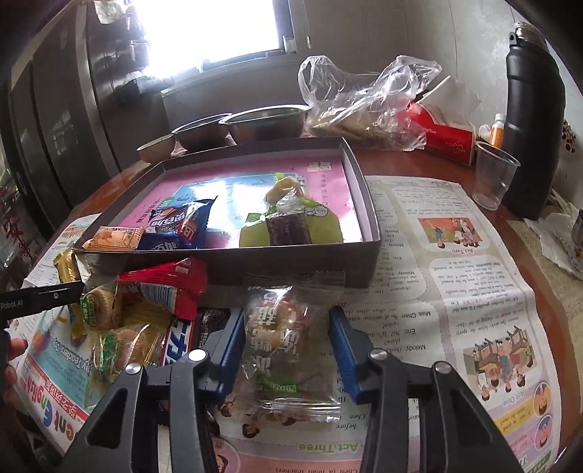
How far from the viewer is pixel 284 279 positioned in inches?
5.44

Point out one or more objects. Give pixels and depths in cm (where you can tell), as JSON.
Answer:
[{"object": "clear wrapped snack", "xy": [288, 342]}, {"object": "red cup", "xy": [448, 136], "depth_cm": 27.9}, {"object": "clear plastic cup", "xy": [494, 175]}, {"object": "black flask", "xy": [532, 120]}, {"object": "red packet", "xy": [171, 287], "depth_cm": 11.8}, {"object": "clear plastic bag", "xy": [364, 98]}]

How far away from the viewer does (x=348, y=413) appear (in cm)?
8.8

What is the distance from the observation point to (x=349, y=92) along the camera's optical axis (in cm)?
30.8

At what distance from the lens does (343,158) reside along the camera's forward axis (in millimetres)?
275

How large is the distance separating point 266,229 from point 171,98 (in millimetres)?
1436

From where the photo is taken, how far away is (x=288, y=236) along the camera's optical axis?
137 mm

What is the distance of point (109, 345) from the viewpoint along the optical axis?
9.6 centimetres

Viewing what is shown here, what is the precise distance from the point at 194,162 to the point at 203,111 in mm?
1116

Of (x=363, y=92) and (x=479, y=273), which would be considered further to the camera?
(x=363, y=92)

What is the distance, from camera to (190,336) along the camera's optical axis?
0.11 m

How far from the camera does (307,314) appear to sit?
111 mm

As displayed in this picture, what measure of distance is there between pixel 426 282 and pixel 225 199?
20.9cm

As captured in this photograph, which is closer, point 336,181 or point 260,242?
point 260,242

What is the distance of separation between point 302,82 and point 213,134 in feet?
0.88

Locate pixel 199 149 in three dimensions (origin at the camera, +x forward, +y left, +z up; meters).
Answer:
(0.482, 0.223, 0.261)

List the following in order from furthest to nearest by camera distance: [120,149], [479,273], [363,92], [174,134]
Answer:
[120,149]
[174,134]
[363,92]
[479,273]

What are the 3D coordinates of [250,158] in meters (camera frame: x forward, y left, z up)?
(0.307, 0.056, 0.142)
